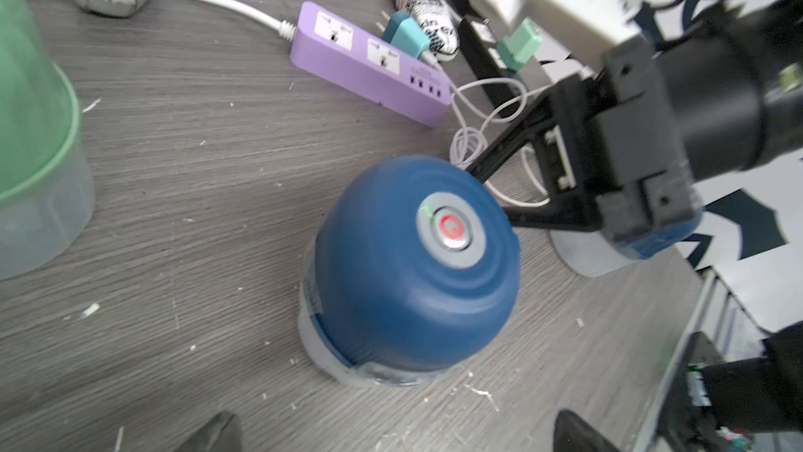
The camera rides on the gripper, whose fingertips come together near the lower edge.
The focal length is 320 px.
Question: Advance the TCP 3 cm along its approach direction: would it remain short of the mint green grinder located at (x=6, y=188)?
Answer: Yes

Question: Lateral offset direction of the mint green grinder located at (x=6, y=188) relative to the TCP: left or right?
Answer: Left

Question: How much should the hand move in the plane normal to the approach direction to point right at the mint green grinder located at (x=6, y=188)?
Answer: Left 12.7 cm and up 5.6 cm

